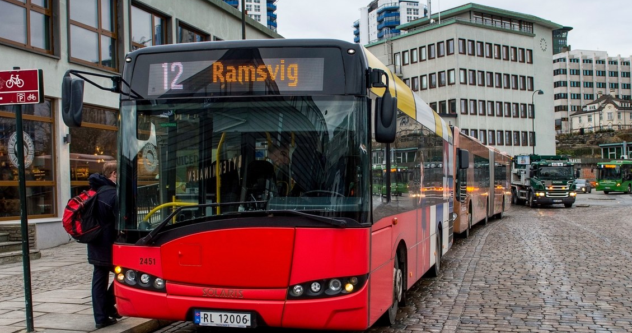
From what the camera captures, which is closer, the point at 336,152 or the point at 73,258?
the point at 336,152

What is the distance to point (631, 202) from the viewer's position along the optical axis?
4402 centimetres

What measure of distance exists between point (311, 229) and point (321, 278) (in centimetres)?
43

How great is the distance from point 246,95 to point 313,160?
0.84m

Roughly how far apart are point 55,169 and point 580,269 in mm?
11946

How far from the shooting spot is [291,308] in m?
5.37

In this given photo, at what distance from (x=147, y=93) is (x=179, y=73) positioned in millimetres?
350

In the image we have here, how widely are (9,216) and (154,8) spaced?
815cm

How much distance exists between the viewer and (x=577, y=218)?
26778 millimetres

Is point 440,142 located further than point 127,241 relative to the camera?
Yes

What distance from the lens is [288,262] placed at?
17.6 ft

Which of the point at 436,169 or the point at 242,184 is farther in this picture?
the point at 436,169

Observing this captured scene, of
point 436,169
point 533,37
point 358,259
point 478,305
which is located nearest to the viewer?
point 358,259

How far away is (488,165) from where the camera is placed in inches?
944

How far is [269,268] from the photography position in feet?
17.7

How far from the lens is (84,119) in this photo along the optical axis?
16.6 m

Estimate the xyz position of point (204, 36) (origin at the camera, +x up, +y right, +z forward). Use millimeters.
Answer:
(4623, -3976, 23050)

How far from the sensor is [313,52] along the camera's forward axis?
5.65 metres

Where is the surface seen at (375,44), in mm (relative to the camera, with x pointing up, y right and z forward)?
(14776, 7205, 78387)

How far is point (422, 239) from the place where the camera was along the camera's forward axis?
8.94 metres

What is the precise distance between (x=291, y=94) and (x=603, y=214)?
27466 mm

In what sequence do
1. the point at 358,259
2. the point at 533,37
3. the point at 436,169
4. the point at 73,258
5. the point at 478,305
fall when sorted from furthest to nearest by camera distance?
the point at 533,37
the point at 73,258
the point at 436,169
the point at 478,305
the point at 358,259

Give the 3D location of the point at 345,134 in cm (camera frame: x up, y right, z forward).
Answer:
(27, 25, 551)
